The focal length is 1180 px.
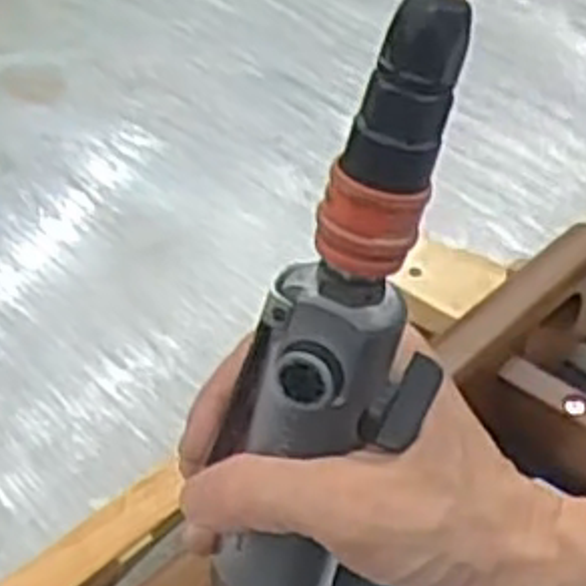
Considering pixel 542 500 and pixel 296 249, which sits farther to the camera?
pixel 296 249

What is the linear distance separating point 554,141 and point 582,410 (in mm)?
427

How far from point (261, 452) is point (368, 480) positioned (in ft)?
0.114

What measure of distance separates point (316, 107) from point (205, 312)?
286 millimetres

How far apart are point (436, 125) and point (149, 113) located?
72.0cm

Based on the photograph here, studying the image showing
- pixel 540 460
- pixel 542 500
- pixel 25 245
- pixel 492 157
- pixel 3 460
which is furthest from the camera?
pixel 492 157

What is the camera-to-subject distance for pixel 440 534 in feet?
1.112

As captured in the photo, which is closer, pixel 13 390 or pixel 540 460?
pixel 540 460

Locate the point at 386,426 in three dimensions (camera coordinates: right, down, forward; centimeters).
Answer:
(2.7, 3.9, 34.7)

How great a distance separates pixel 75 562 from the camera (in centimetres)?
55.4

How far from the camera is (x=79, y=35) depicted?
1078mm

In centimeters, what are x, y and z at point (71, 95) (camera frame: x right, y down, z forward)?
(-19.2, -17.1, 100.8)

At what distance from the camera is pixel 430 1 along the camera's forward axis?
0.288 meters

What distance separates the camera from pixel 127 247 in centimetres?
85.2

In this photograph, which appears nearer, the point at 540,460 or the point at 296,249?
the point at 540,460

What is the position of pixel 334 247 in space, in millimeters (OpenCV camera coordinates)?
(11, -12, 317)

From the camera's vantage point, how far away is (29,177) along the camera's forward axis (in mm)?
917

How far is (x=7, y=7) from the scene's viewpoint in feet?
3.705

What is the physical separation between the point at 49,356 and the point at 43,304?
50 millimetres

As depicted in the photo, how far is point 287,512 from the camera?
334 mm

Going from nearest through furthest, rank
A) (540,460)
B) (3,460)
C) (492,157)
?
1. (540,460)
2. (3,460)
3. (492,157)

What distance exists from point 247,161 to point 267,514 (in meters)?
0.631

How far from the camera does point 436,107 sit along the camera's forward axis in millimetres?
300
